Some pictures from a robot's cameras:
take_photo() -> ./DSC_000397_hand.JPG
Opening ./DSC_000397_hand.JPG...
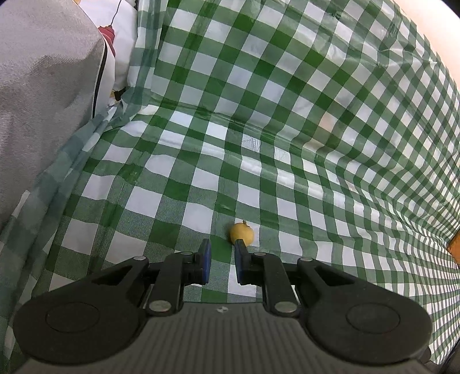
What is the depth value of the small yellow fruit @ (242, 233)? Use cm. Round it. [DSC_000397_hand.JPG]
22
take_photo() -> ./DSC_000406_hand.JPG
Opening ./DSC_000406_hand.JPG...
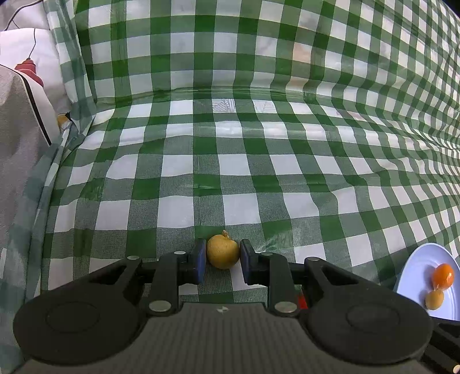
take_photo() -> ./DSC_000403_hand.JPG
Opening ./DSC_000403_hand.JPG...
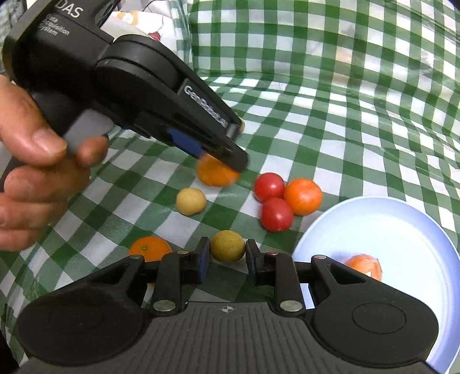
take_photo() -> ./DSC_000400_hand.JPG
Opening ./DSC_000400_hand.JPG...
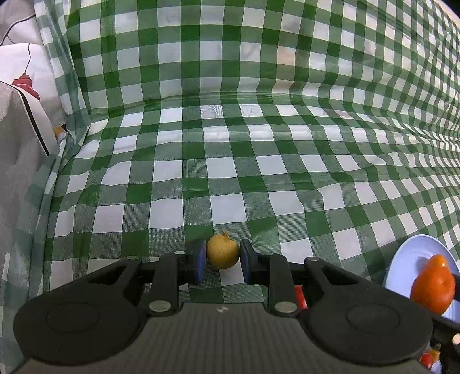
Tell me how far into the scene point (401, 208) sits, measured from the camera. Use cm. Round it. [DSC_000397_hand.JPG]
47
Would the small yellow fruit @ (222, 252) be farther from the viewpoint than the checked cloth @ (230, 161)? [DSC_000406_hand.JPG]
No.
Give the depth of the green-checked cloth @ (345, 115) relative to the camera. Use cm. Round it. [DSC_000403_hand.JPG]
31
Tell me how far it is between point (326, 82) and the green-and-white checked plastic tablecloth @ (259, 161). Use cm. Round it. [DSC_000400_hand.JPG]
23
